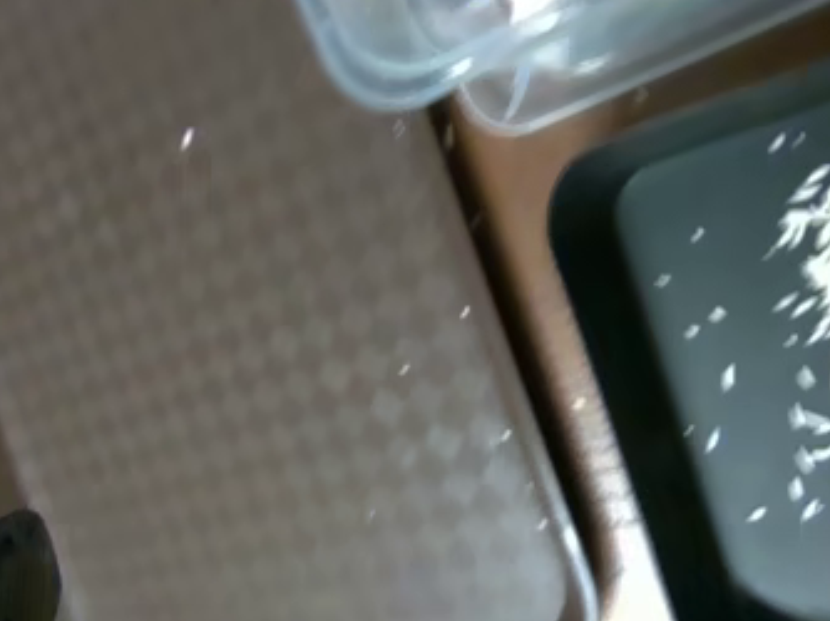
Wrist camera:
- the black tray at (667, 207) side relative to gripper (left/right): Right.
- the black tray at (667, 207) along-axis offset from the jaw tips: 16.0 cm.
